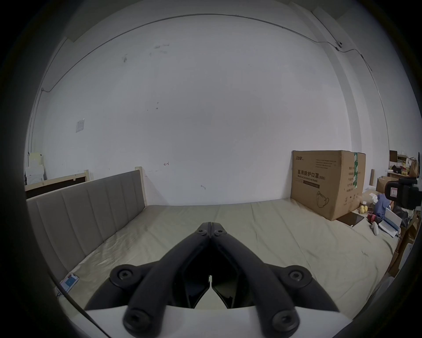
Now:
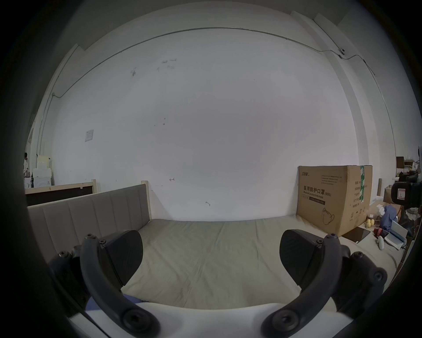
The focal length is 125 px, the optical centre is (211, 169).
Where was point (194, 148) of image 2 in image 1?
[188, 132]
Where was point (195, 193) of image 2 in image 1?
[190, 177]
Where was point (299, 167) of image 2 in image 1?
[292, 151]
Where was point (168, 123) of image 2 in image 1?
[162, 108]
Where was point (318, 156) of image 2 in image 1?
[311, 142]
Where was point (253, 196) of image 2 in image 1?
[248, 179]
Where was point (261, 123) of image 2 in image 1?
[256, 108]
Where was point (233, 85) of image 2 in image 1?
[228, 69]
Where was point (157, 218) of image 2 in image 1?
[153, 204]
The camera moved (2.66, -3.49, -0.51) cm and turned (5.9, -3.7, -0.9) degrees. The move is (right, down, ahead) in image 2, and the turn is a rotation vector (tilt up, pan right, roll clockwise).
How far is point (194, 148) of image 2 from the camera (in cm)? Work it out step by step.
Same point in image 1: (188, 132)
Lens distortion: small
With the camera's turn undone = (188, 132) rotated by (-5.9, 3.7, 0.9) degrees = (197, 146)
Parallax in x = 197 - 194 = 3 px, too small to triangulate
Depth ~ 109.4 cm
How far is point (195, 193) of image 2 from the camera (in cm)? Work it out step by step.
Same point in image 1: (190, 177)
Lens distortion: small
With the camera's turn undone = (190, 177) rotated by (-5.9, 3.7, 0.9) degrees = (198, 190)
Parallax in x = 198 - 195 = 3 px, too small to triangulate
Depth ~ 109.7 cm
